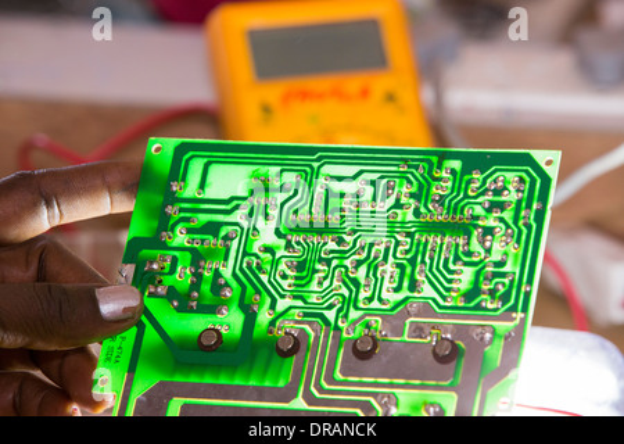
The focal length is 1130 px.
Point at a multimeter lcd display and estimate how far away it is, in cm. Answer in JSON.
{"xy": [316, 49], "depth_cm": 50.1}
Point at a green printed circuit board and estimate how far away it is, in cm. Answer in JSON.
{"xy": [330, 280], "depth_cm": 35.2}
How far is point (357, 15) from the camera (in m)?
0.504
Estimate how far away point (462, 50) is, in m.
0.573
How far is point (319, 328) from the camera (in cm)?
34.8
